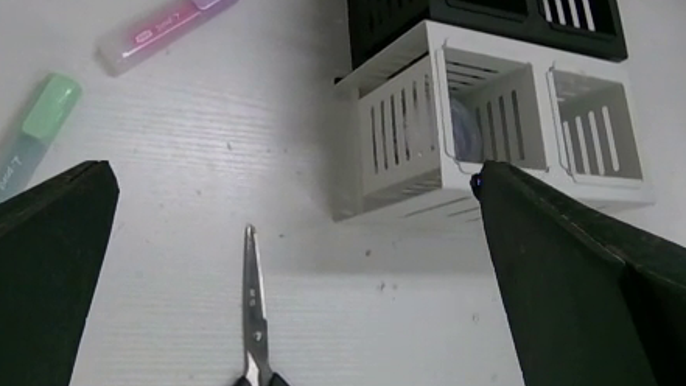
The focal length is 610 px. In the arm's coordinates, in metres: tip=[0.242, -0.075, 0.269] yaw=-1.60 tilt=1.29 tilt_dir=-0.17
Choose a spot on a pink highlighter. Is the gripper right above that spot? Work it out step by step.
Pink highlighter: pixel (134, 42)
Going straight down, the gripper lands at: (121, 274)
Gap right in the picture ~ -0.009 m (measured in the arm's xy plane; from this camera angle, the point appears right of the landing spot)
Gap up in the picture ~ 0.150 m
Picture right, in the arm's axes = (cos(yaw), sin(yaw)) = (cos(-1.60), sin(-1.60)) = (-0.029, -1.000)
Picture up, in the arm's axes = (-sin(yaw), cos(yaw)) = (1.000, -0.029)
Move = gap right * picture right + gap up * picture up = -0.009 * (-0.029, -1.000) + 0.150 * (1.000, -0.029) = (0.150, 0.005) m
New position = tip + move = (0.242, -0.075) + (0.150, 0.005) = (0.392, -0.070) m
Distance to move = sqrt(0.150**2 + 0.005**2) = 0.150 m
Lined up (within 0.02 m)? 0.150 >= 0.02, so no
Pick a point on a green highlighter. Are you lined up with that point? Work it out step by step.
Green highlighter: pixel (58, 94)
Going straight down, the gripper lands at: (121, 274)
Gap right in the picture ~ -0.051 m
Gap up in the picture ~ 0.104 m
Picture right, in the arm's axes = (cos(yaw), sin(yaw)) = (cos(-1.60), sin(-1.60)) = (-0.029, -1.000)
Picture up, in the arm's axes = (-sin(yaw), cos(yaw)) = (1.000, -0.029)
Move = gap right * picture right + gap up * picture up = -0.051 * (-0.029, -1.000) + 0.104 * (1.000, -0.029) = (0.105, 0.048) m
New position = tip + move = (0.242, -0.075) + (0.105, 0.048) = (0.347, -0.027) m
Distance to move = sqrt(0.105**2 + 0.048**2) = 0.115 m
Lined up (within 0.02 m)? 0.115 >= 0.02, so no
